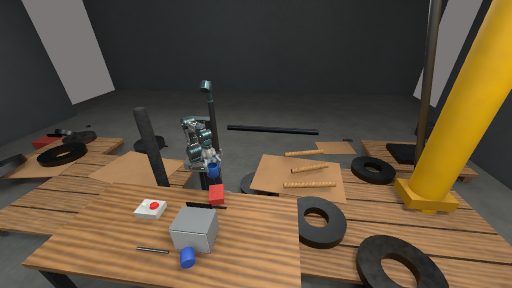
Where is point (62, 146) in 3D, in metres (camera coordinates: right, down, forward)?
(-3.405, 0.044, 3.528)

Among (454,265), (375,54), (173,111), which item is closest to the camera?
(454,265)

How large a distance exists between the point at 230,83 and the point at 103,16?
15.594 feet

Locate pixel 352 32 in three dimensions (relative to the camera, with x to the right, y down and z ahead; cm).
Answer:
(289.6, -334.7, 601.8)

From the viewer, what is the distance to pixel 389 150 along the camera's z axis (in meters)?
3.337

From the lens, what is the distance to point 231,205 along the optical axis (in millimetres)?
1611

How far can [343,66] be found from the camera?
256.13 inches

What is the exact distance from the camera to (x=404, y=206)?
2.335 metres

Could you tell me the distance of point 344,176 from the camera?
282.6 centimetres

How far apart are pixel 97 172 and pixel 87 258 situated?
220.6 cm

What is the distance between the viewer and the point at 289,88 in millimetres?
7093

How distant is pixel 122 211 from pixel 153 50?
7.209 meters

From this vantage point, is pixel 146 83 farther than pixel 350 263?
Yes

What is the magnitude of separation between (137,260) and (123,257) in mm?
100

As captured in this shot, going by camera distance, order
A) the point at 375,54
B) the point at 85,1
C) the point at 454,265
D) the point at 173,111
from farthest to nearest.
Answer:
the point at 85,1 → the point at 375,54 → the point at 173,111 → the point at 454,265

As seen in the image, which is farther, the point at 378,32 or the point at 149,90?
the point at 149,90

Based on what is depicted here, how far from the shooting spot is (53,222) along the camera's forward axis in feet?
7.332

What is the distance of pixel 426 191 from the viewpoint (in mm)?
2134

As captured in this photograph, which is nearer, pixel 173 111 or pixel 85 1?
pixel 173 111

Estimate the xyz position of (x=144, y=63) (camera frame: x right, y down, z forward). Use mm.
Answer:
(-4105, -2964, 7383)

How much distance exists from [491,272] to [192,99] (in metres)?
7.015

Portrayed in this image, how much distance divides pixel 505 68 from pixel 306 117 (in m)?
3.747

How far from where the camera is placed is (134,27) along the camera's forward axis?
22.356 feet
